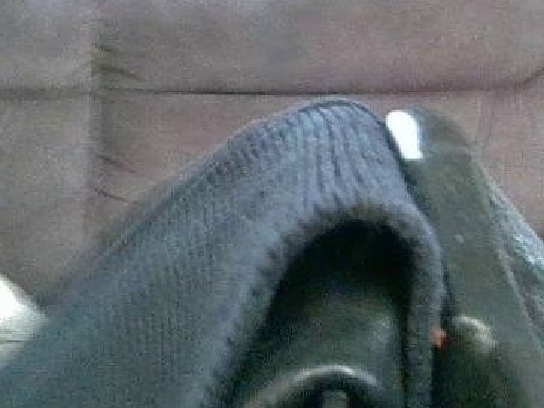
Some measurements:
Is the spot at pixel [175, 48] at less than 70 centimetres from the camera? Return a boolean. false
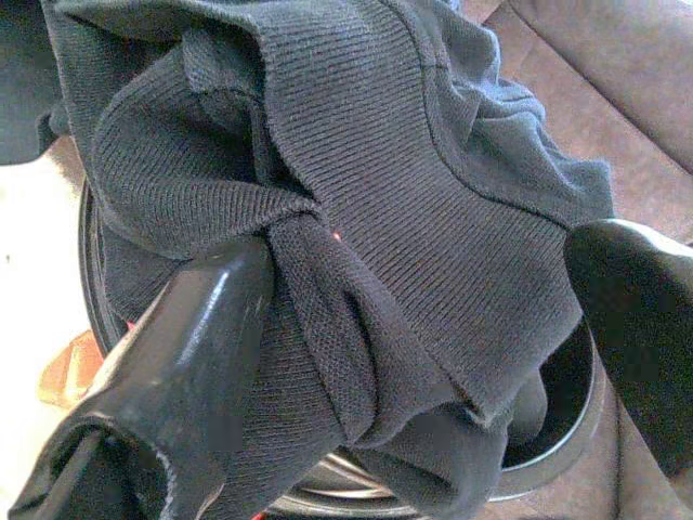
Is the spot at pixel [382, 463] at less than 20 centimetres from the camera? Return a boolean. true
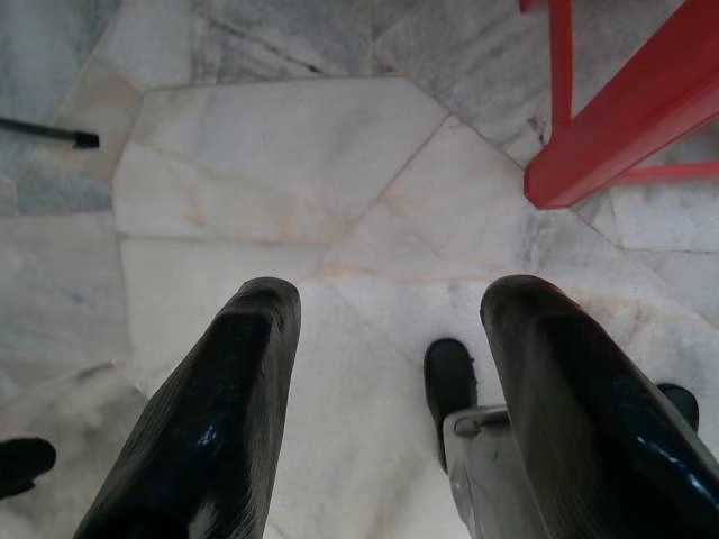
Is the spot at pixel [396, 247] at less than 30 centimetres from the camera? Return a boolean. false
